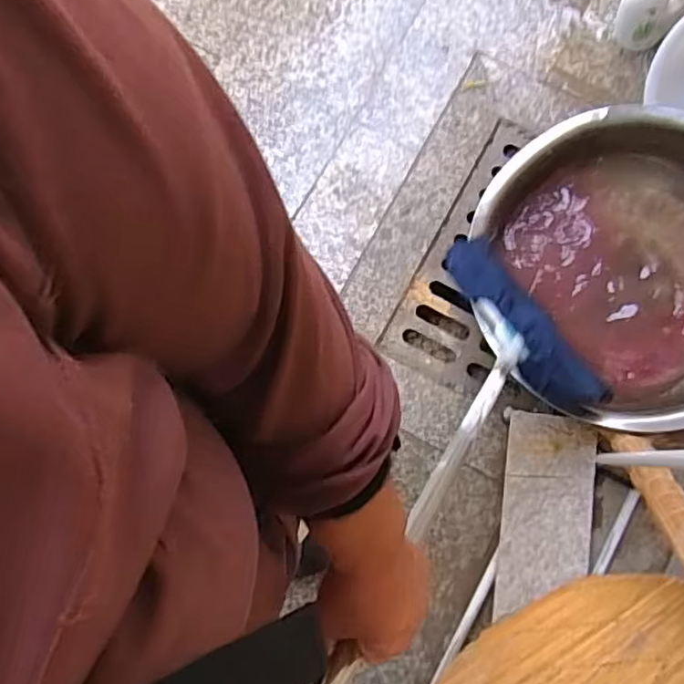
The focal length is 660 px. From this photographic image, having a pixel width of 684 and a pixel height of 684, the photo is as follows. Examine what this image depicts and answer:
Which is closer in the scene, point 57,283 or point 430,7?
point 57,283

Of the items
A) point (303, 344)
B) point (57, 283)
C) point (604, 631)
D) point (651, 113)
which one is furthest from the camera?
point (651, 113)

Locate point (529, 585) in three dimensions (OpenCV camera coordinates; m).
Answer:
(0.305, 0.393, 1.057)

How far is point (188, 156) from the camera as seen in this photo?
0.666 feet

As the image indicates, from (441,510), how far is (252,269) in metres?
0.990

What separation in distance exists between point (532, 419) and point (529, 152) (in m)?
0.460

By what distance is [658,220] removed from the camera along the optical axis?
1161 mm

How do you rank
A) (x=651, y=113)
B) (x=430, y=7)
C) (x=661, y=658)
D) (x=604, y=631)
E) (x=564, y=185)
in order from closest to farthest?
(x=661, y=658)
(x=604, y=631)
(x=651, y=113)
(x=564, y=185)
(x=430, y=7)

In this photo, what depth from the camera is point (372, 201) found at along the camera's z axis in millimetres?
1226

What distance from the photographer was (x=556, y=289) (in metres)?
1.158

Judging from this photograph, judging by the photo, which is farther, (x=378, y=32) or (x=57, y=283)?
(x=378, y=32)

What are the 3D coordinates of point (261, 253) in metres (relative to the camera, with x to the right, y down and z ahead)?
(-0.028, -0.033, 0.248)

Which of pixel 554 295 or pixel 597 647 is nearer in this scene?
pixel 597 647

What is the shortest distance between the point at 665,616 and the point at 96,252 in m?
0.911

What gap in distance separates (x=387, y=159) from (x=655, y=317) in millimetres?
578

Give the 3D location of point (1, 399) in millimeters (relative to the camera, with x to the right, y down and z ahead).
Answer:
(-68, 11, 146)

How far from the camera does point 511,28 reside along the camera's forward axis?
1.247 metres

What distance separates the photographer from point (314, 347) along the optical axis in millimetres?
299

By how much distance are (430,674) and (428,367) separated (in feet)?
1.677

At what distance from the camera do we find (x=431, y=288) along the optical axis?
1.217 m

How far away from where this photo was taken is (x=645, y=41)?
1.153 metres

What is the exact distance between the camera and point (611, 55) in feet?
3.953

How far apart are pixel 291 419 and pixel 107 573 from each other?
146mm
